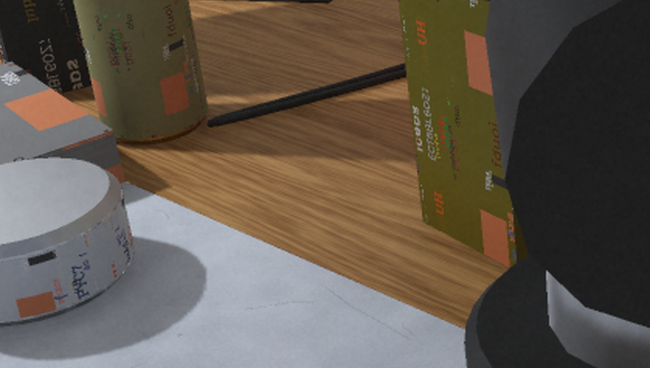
Estimate the camera's range to the spot at pixel x=106, y=109. Report lengths in inches. Answer in a sentence. -> Its depth is about 26.8 in.
Checking: how far is the can located at x=20, y=241 from my camera right now? Report lengths in inches. Tell me briefly. -> Approximately 20.8 in.
More than 10 in between the camera and the spot at pixel x=86, y=33? -> Yes.
I want to know how far the spot at pixel x=236, y=104 is from the camera. Report lengths in inches. Tell me briefly. -> 28.2 in from the camera.
distance camera the spot at pixel x=553, y=52
Report lengths in inches. Tell me briefly. -> Approximately 13.2 in.
Estimate depth: the spot at pixel x=418, y=278. Report lengths in inches. Answer in a sentence. -> I'd say 21.0 in.
